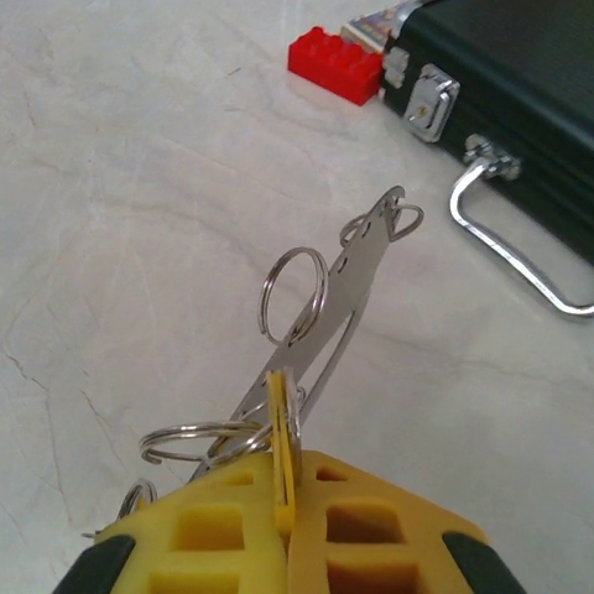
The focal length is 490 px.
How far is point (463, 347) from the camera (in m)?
0.24
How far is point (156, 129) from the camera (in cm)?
31.1
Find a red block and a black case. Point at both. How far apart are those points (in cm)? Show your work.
Red block: at (334, 62), depth ≈ 32.7 cm
Black case: at (568, 81), depth ≈ 24.9 cm
Offset across the image ≈ 12.1 cm
Depth offset = 32.7 - 24.9 = 7.8 cm
Total distance = sqrt(offset across the image^2 + depth offset^2) = sqrt(12.1^2 + 7.8^2) = 14.4 cm
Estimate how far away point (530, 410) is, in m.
0.22
